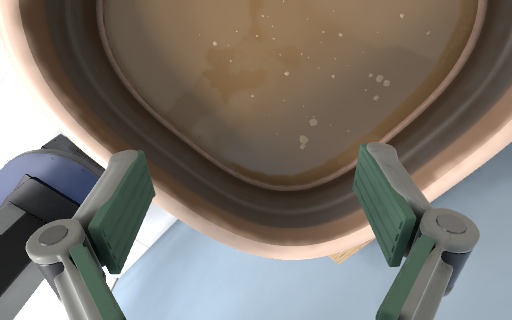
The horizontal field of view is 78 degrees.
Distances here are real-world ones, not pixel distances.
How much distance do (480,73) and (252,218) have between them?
0.225 m

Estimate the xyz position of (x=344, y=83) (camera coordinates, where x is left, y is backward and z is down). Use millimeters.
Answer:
(-78, -277, -68)

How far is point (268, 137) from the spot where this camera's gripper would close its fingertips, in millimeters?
166

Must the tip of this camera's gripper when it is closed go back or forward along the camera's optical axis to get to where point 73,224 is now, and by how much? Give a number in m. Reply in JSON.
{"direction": "back", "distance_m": 0.041}

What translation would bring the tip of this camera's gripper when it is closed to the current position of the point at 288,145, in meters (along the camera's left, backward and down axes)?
(-0.033, -0.167, -0.019)

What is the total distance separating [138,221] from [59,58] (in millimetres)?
167

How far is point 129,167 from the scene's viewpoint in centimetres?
12.2

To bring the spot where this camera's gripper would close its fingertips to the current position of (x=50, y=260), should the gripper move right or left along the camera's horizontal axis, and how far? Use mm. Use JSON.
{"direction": "left", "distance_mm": 56}

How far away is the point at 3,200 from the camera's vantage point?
117.9 cm

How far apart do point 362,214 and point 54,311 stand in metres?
2.142

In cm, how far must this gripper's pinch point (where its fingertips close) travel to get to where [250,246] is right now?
15.4

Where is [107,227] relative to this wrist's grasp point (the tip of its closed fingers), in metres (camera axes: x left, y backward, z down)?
(0.046, 0.036, 0.016)

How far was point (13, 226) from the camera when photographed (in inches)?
43.72

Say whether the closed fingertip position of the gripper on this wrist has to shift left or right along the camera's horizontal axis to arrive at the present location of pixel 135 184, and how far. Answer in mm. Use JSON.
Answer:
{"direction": "left", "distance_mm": 46}

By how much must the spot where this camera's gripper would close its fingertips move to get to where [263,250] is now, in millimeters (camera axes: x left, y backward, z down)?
(-8, -140, 74)

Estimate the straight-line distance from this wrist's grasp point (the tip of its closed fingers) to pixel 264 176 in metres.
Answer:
0.183

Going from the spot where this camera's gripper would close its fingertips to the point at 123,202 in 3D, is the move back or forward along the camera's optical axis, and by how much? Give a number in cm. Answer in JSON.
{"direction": "back", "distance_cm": 2.5}

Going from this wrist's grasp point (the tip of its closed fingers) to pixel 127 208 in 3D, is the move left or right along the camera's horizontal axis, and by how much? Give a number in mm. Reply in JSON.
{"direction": "left", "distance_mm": 45}

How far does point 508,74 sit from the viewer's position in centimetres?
23.5

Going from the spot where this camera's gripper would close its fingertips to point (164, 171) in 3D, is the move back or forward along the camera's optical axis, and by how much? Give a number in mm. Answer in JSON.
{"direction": "forward", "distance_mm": 127}
